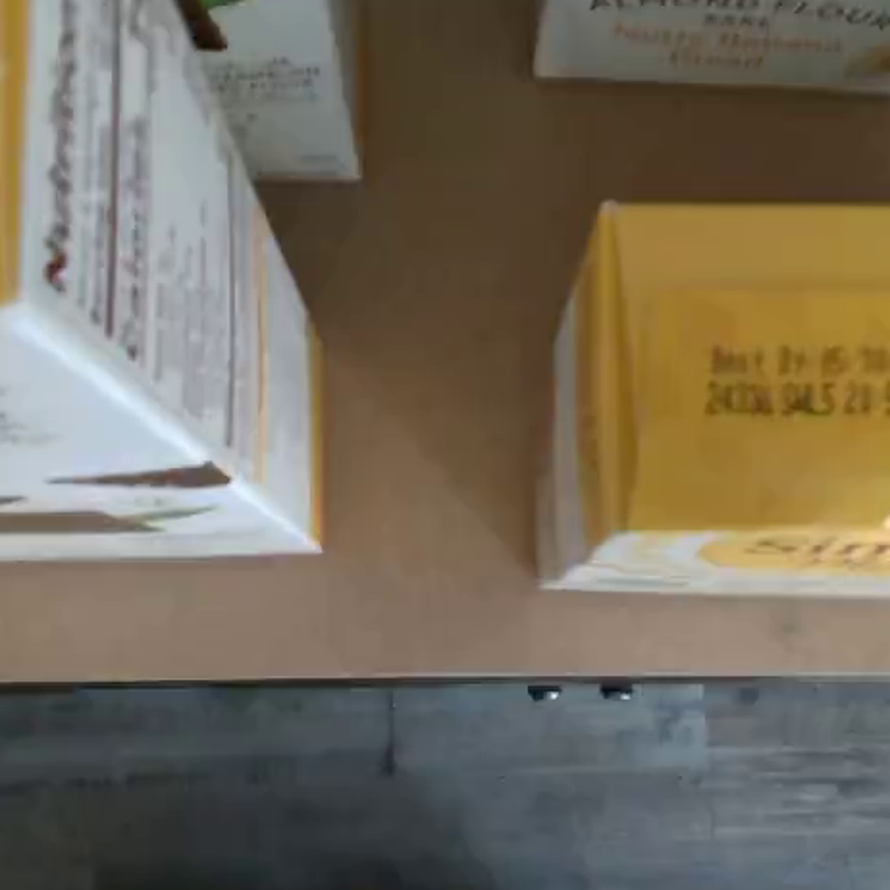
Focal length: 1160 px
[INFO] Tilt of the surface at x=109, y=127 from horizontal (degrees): 89
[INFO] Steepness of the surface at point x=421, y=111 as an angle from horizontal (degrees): 0
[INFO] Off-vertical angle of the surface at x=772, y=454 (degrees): 89
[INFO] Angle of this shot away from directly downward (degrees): 9
